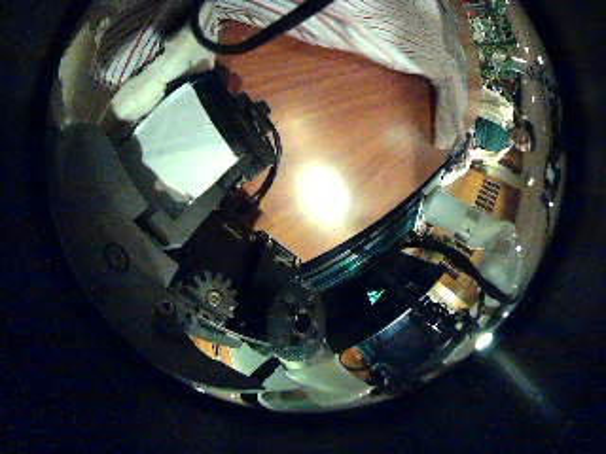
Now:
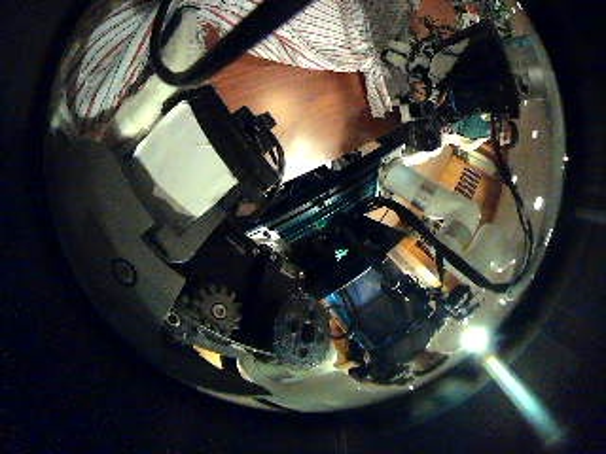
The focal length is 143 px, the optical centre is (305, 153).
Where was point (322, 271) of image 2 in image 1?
[353, 316]
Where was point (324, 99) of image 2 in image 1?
[397, 130]
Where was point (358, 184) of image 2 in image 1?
[398, 223]
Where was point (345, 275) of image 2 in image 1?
[378, 321]
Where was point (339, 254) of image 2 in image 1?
[373, 297]
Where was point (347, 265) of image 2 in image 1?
[381, 311]
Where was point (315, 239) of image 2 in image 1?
[348, 284]
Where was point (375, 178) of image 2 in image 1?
[416, 213]
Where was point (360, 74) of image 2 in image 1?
[427, 94]
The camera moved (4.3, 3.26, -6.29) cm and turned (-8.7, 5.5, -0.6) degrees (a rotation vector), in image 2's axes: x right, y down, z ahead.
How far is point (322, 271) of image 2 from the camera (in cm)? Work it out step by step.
In image 1: (353, 316)
Lens distortion: too large to triangulate
Depth by eye ≈ 34.5 cm
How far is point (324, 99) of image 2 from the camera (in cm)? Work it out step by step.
In image 1: (397, 130)
Lens distortion: too large to triangulate
Depth by eye ≈ 17.4 cm
